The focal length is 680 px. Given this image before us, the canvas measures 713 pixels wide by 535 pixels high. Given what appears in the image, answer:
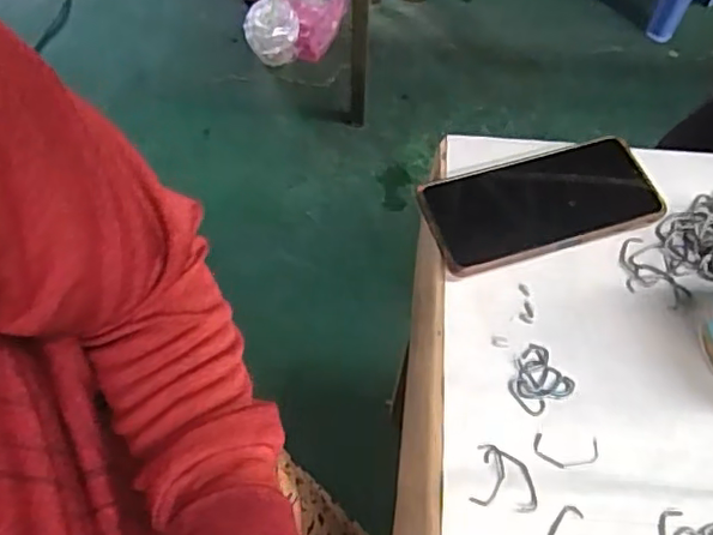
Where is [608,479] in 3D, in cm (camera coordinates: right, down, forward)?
(15.7, 13.2, 42.1)

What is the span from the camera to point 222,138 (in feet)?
5.189

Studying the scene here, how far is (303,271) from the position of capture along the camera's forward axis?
140.0cm

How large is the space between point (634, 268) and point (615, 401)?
100 millimetres

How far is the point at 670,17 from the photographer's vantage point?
1.582 meters

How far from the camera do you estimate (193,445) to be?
0.973 ft

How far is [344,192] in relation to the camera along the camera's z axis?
1.476m

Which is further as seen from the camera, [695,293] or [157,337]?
[695,293]

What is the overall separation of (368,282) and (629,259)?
35.37 inches

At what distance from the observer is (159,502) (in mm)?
293

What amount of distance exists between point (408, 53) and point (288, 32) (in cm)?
36.7

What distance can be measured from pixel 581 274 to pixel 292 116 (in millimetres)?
1201

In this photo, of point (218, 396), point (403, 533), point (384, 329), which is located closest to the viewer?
point (218, 396)

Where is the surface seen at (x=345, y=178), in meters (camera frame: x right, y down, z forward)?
(-0.024, -0.197, 1.492)

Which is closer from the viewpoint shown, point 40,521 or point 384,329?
point 40,521

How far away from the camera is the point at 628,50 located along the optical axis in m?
1.635

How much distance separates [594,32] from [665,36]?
0.163 metres

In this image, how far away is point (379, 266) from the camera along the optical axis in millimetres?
1375

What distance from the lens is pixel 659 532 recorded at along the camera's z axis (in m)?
0.407

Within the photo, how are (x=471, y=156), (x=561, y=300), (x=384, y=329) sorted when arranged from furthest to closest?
(x=384, y=329), (x=471, y=156), (x=561, y=300)

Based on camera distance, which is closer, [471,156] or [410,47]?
[471,156]

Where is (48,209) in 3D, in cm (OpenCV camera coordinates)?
(-10.1, -1.9, 22.2)

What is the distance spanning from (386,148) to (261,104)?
1.069 feet
